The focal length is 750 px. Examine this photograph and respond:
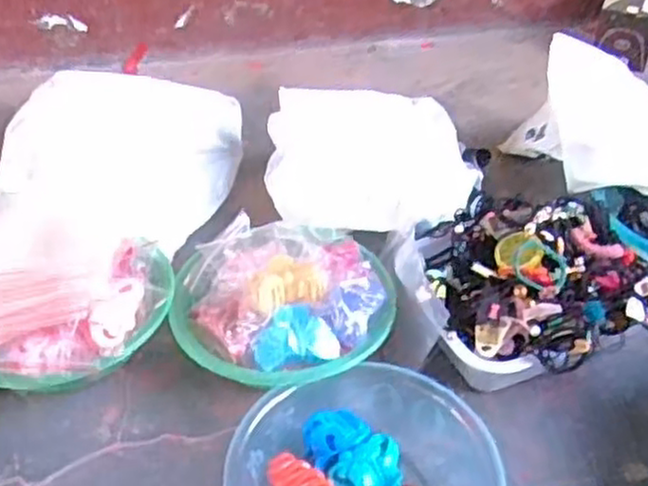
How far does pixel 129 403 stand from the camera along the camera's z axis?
2.591 feet

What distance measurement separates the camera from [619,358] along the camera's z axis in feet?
2.726

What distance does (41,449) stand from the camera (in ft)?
2.424

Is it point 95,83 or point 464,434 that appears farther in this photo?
point 95,83

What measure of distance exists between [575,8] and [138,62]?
35.96 inches

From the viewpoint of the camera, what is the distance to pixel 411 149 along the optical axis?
1.067 m

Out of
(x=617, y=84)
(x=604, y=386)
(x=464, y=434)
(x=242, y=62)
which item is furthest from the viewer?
(x=242, y=62)

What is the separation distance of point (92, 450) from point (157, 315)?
0.473 ft

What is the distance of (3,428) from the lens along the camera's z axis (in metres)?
0.760

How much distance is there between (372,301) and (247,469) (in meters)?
0.213

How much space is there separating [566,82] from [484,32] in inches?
23.52

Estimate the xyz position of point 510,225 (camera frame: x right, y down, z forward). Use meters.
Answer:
(0.208, -0.020, 0.826)

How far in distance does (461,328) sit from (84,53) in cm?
91.2

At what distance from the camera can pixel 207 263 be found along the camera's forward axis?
0.852 meters

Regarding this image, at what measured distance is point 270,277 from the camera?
76.6cm

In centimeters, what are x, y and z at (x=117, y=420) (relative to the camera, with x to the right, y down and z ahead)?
(-20.9, 17.9, 76.9)

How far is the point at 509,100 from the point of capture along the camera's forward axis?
4.457ft

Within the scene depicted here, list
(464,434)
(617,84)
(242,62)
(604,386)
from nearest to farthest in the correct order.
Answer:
1. (464,434)
2. (604,386)
3. (617,84)
4. (242,62)

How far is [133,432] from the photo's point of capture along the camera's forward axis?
757 mm

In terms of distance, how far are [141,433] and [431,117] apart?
0.602 m

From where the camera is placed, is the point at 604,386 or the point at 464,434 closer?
the point at 464,434

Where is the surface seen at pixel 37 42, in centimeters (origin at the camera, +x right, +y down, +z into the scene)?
(-49.5, -34.7, 132.2)

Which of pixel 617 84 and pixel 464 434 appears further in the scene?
pixel 617 84
